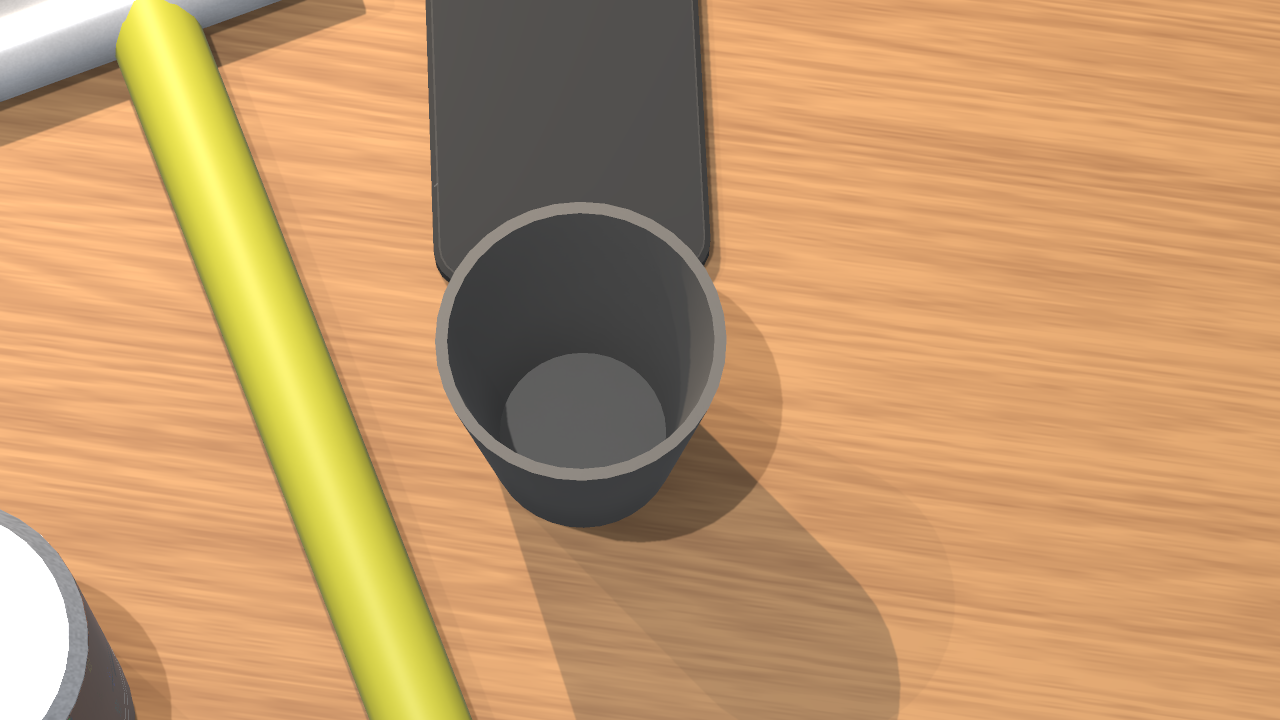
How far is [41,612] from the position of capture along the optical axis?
3.176 ft

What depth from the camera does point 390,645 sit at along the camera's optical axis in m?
1.053

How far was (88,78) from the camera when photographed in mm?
1124

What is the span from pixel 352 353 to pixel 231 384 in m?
0.034

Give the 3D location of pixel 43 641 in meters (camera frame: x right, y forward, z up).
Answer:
(-0.142, 0.966, -0.067)

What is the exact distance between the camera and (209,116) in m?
1.096

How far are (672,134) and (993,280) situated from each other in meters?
0.096

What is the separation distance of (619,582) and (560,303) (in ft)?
0.255

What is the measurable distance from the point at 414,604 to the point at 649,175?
139 millimetres

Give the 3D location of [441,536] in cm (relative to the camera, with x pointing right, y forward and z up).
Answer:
(-5.3, 108.7, -4.7)

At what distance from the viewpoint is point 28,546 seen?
97.3 centimetres

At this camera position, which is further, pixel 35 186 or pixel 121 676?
pixel 35 186

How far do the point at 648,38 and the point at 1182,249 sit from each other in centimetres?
15.8

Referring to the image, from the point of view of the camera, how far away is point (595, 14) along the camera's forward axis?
1.122 m

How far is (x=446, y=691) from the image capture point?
1053 millimetres

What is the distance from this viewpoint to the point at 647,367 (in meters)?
1.089

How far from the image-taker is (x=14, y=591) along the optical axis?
0.969 metres

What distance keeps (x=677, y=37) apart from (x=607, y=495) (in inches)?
6.03

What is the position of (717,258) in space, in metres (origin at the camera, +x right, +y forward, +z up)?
(0.021, 1.111, 0.028)
